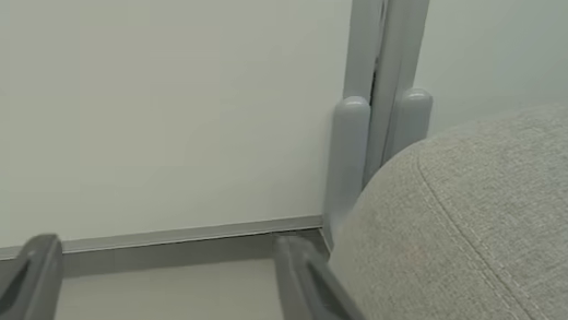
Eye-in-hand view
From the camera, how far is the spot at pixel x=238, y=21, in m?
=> 0.555 metres
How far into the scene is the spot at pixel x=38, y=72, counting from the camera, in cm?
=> 52.5 centimetres
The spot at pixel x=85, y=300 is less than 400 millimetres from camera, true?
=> no
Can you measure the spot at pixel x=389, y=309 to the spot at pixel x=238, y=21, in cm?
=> 34.8 centimetres
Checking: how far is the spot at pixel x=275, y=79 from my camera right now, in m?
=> 0.597 metres
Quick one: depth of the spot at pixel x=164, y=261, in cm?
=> 72.0 centimetres
